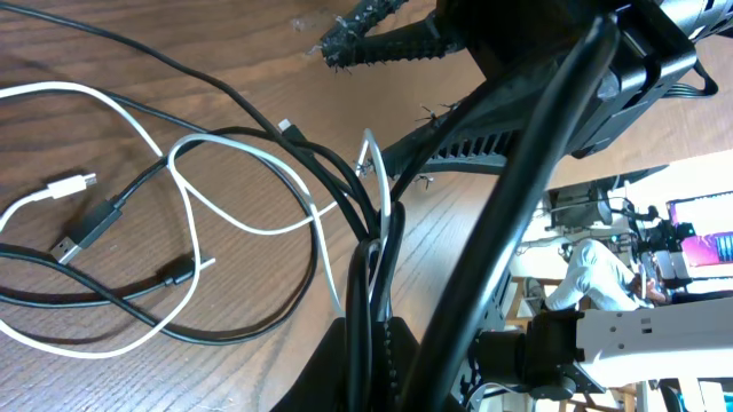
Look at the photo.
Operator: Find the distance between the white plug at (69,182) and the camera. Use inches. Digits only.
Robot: 8.4
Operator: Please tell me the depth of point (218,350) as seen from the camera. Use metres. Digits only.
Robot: 0.265
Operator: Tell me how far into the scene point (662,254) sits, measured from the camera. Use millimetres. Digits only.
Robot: 2452
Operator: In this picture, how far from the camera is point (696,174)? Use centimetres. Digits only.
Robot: 247.2
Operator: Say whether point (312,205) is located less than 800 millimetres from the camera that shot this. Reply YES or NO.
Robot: YES
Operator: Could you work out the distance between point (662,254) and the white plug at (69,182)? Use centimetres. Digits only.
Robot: 310.8
